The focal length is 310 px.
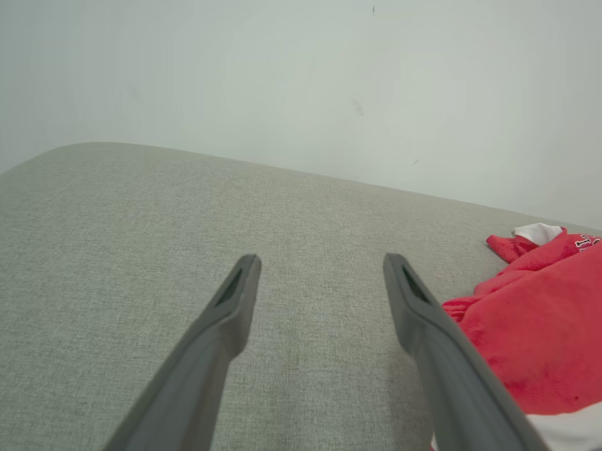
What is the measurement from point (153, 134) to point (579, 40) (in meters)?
0.841

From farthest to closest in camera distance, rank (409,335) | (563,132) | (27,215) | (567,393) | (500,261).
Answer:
(563,132), (500,261), (27,215), (567,393), (409,335)

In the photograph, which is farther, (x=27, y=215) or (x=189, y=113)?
(x=189, y=113)

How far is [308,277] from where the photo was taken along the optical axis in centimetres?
24.3

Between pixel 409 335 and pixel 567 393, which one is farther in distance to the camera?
pixel 567 393

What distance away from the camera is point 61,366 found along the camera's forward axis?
0.540ft

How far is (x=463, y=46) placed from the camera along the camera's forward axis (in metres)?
0.534

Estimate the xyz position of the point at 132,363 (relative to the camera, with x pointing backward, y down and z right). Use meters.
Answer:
(-0.172, 0.076, -0.093)

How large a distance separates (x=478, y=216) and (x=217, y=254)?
13.92 inches

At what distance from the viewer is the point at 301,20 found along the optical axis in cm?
50.8

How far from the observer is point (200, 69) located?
54.7 cm

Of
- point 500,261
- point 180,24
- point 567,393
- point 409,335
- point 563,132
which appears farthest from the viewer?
point 563,132

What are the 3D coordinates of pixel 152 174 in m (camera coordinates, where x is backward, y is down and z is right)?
(-0.348, -0.058, -0.168)

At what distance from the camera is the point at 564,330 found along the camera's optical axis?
188 millimetres

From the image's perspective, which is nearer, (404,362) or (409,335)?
(409,335)

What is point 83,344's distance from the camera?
0.576 feet

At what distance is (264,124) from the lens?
1.965 feet

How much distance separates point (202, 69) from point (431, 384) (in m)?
0.611

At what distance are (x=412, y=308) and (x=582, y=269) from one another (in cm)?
23.9

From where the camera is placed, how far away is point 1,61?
0.536 m

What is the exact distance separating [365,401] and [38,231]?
27.1 cm

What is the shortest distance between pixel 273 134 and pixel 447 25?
37.1 cm

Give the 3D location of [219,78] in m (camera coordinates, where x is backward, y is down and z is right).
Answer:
(-0.556, -0.269, -0.150)
